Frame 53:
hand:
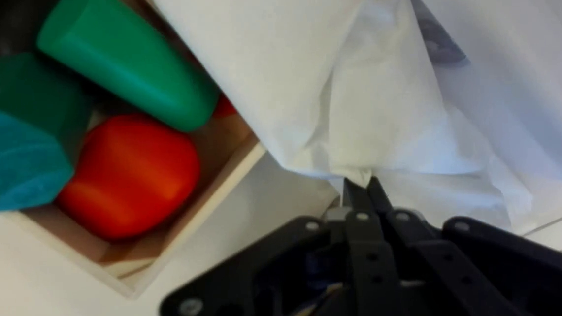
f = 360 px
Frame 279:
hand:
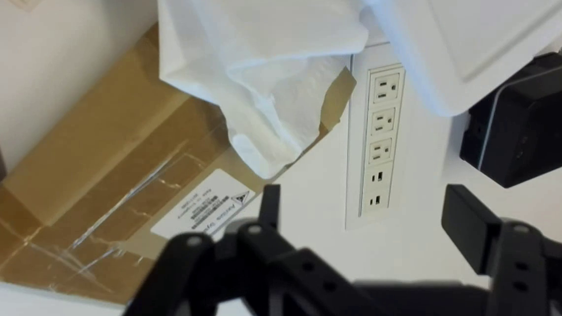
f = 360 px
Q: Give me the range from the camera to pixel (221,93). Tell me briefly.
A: Estimated at 9.5 inches.
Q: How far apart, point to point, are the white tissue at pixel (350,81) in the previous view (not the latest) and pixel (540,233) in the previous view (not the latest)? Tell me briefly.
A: I get 8.3 inches.
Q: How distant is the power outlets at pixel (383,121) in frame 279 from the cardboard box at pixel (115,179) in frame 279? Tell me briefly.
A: I get 10.3 inches.
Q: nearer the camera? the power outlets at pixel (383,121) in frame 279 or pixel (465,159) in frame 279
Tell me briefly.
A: Going with the power outlets at pixel (383,121) in frame 279.
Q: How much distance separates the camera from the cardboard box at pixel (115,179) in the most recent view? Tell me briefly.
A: Its depth is about 9.7 inches.
